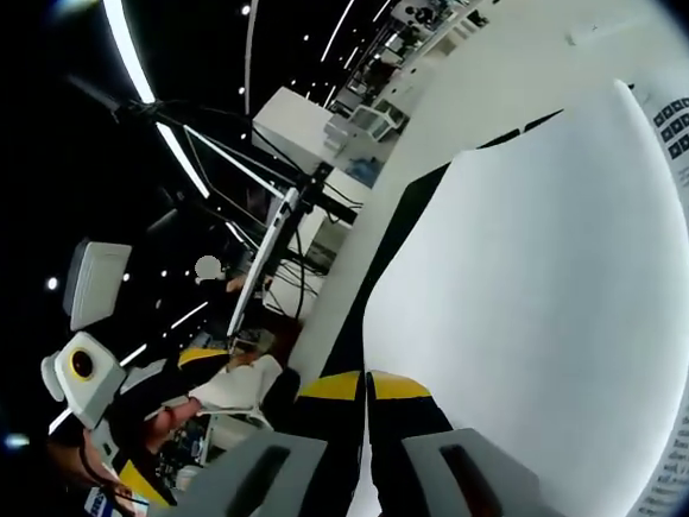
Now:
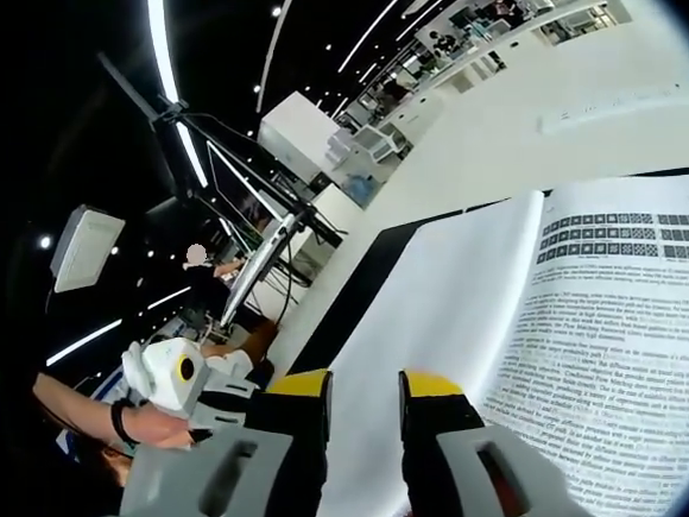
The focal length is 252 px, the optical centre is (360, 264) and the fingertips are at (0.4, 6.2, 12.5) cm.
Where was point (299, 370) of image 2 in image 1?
[333, 370]
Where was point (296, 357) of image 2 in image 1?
[328, 353]
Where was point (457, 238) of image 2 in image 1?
[524, 156]
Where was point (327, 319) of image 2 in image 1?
[357, 302]
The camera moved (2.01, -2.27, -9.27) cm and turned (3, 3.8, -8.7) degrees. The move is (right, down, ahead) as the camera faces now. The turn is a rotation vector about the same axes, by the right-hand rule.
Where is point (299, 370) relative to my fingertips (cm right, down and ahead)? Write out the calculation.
Same point in image 1: (333, 370)
Lens distortion: too large to triangulate
Estimated depth ≈ 31.7 cm
Right of the camera ≈ -8.3 cm
Down from the camera ≈ 14.6 cm
Offset = (right, down, depth) - fingertips = (-8.3, 14.6, 31.7) - (0.4, 6.2, 12.5) = (-8.7, 8.4, 19.2) cm
If I closed now, would that point be between the fingertips? no
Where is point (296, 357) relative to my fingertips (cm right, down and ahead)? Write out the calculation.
Same point in image 1: (328, 353)
Lens distortion: too large to triangulate
Estimated depth ≈ 35.9 cm
Right of the camera ≈ -9.9 cm
Down from the camera ≈ 14.3 cm
Offset = (right, down, depth) - fingertips = (-9.9, 14.3, 35.9) - (0.4, 6.2, 12.5) = (-10.3, 8.1, 23.4) cm
If I closed now, would that point be between the fingertips? no
